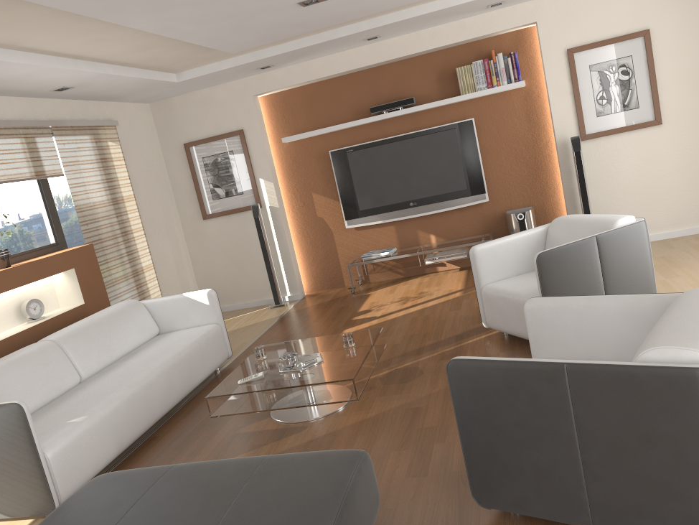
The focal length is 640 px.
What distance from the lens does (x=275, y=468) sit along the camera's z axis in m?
2.49

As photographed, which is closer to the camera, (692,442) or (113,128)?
(692,442)

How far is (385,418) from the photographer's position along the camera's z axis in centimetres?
357

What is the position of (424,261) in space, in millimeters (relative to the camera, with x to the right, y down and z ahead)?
(814, -16, 6913)

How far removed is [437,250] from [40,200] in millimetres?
3803

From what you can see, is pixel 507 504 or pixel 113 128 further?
pixel 113 128

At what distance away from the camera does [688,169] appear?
20.0ft

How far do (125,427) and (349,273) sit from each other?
11.4ft

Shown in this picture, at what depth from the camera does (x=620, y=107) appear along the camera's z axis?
20.1 ft

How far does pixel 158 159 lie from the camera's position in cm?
717

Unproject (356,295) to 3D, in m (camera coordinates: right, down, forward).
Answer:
(0.07, 0.35, 6.81)

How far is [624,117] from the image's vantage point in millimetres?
6125

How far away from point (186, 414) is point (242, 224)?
3.27 metres

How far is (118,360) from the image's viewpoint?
4.70 meters

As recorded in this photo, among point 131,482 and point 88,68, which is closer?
point 131,482

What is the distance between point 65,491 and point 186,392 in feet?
4.32

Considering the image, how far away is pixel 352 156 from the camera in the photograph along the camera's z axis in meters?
6.96

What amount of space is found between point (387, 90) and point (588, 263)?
11.8 ft

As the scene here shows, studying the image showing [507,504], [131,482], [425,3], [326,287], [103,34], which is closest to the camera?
[507,504]

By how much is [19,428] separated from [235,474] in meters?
1.31

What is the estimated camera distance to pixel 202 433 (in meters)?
3.94

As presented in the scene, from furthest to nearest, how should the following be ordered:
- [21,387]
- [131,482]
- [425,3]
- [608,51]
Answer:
[608,51] > [425,3] > [21,387] > [131,482]

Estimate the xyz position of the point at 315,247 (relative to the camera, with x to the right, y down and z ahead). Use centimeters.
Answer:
(-40, -17, 737)
